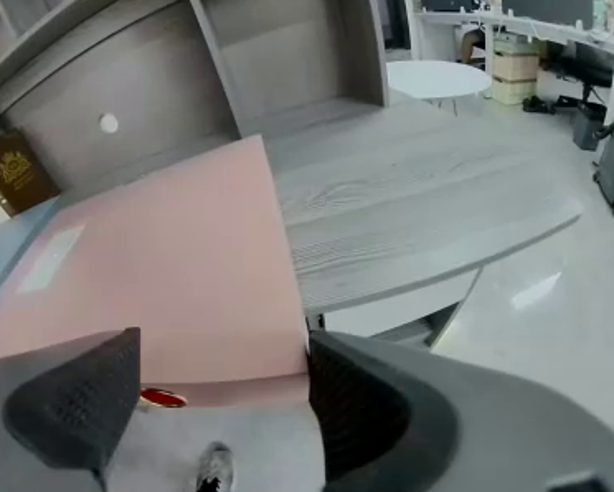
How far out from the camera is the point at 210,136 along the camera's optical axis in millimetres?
468

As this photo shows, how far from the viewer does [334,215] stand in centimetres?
23.9

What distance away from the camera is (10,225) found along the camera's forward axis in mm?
247

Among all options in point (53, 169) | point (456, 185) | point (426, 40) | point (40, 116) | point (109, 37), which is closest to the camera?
point (456, 185)

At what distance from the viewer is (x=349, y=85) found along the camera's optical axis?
0.47 metres

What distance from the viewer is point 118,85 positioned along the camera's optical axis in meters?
0.35

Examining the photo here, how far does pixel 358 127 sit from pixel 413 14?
11.395 feet

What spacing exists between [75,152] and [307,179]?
59.0 centimetres

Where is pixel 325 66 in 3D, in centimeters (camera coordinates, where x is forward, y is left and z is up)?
(44.1, -5.8, 35.4)

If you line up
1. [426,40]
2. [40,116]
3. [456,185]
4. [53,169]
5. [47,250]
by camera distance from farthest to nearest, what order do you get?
[426,40] > [53,169] > [40,116] > [456,185] > [47,250]

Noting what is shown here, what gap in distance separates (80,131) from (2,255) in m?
0.36

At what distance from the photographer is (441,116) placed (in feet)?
1.15

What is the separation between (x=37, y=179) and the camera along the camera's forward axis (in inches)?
14.60

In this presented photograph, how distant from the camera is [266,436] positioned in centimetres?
66.3

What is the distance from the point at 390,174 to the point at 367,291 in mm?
147

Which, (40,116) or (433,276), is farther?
(40,116)

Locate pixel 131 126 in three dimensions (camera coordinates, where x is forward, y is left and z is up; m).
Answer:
(0.417, 0.377, 0.266)

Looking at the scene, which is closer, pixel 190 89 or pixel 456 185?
pixel 456 185

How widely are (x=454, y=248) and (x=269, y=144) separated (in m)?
0.29

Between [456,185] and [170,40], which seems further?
[170,40]

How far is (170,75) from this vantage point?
37.2 cm

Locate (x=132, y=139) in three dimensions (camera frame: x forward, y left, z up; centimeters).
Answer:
(43.9, 38.6, 24.3)

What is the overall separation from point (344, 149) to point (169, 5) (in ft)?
1.36
